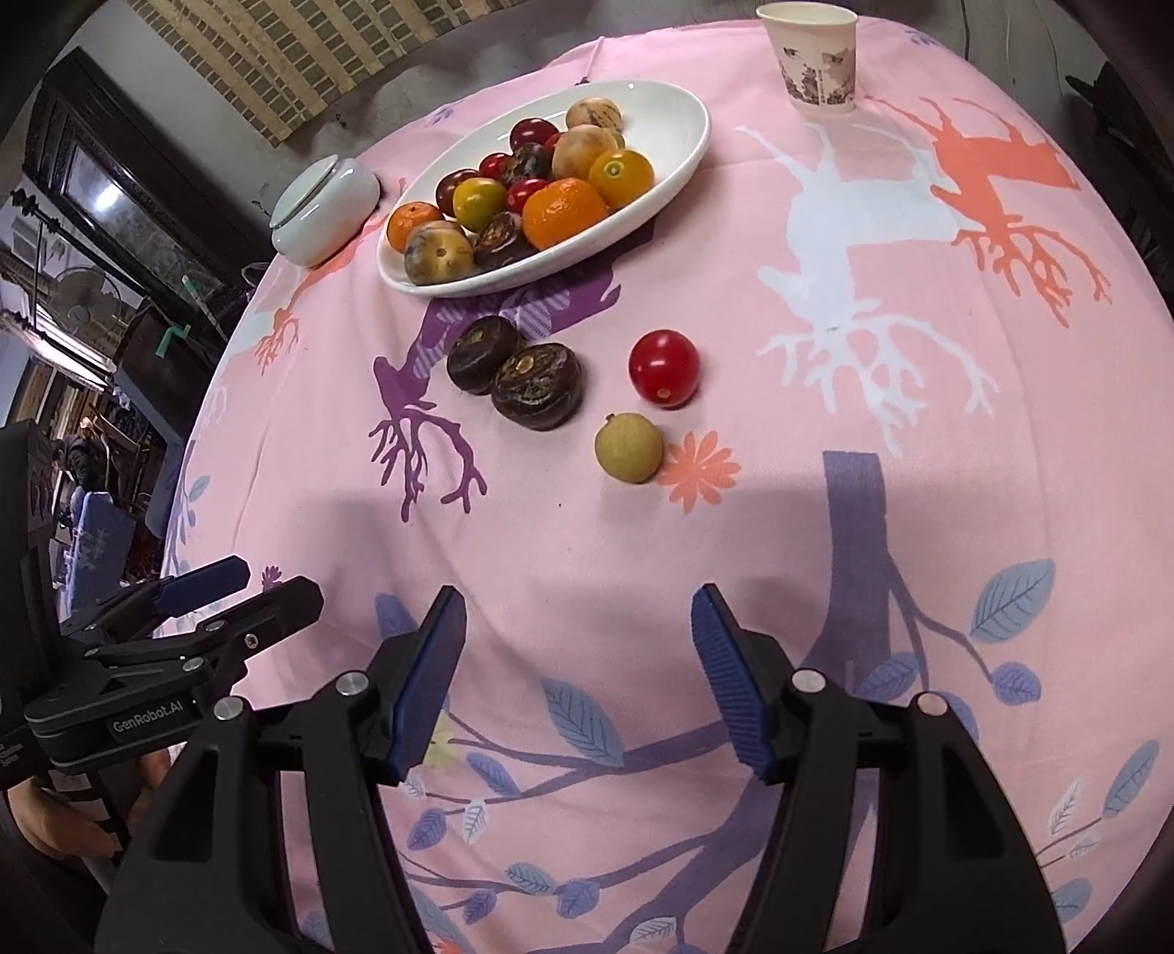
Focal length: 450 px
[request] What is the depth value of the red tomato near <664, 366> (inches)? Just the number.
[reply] 6.8
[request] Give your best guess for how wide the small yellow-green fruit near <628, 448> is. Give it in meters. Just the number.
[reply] 0.028
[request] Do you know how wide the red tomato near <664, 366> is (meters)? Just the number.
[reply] 0.030
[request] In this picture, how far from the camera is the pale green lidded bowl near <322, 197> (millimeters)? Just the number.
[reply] 340
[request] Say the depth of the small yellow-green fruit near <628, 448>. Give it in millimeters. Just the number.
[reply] 167
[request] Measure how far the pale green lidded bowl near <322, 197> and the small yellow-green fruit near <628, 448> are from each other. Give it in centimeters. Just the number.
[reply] 43.4
